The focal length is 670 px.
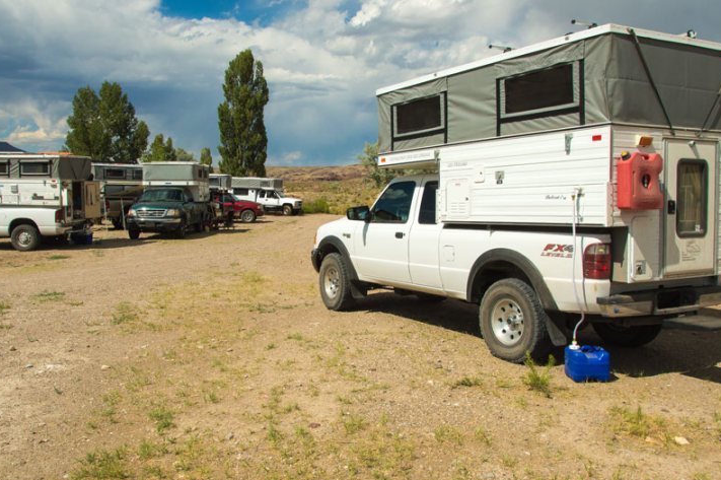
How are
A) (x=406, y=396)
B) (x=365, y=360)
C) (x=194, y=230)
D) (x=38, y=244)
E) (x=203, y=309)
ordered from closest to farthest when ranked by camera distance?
(x=406, y=396) → (x=365, y=360) → (x=203, y=309) → (x=38, y=244) → (x=194, y=230)

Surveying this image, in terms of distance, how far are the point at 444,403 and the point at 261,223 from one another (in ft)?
89.5

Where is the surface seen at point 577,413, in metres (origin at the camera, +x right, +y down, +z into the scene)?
(1.78, 1.42, 5.49)

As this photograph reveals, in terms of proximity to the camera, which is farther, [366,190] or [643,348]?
[366,190]

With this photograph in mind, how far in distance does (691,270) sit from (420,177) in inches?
131

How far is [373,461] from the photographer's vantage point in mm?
4603

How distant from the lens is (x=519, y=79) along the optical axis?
22.7ft

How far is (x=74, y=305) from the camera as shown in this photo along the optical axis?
10.2m

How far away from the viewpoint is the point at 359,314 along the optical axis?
31.5ft

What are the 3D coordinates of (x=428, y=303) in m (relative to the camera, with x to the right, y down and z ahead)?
(1.05, 0.99, 10.35)

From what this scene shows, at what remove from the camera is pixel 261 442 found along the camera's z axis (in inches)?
195

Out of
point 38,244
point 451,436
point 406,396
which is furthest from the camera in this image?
point 38,244

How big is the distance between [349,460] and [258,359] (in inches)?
112

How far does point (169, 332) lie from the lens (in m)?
8.57

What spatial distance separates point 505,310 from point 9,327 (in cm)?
629

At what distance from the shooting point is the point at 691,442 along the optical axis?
16.0 ft

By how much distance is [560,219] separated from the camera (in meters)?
6.30

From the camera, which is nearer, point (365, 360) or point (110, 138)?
point (365, 360)

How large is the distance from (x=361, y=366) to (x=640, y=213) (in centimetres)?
306

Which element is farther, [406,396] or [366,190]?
[366,190]

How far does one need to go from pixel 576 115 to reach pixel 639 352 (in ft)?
9.84

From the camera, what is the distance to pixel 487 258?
279 inches

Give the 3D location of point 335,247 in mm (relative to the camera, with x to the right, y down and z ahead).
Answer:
(-379, 106, 9924)
